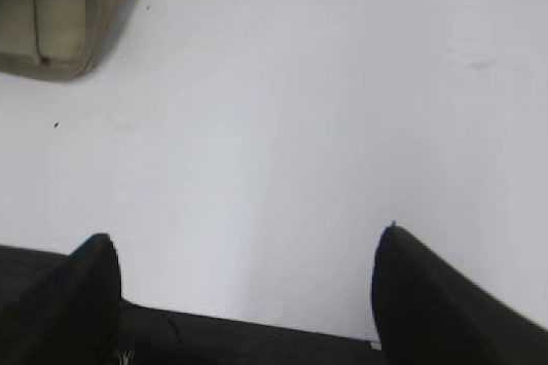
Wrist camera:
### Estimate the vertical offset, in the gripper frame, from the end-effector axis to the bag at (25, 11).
38 mm up

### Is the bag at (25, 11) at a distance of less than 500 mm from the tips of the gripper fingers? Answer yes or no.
Yes

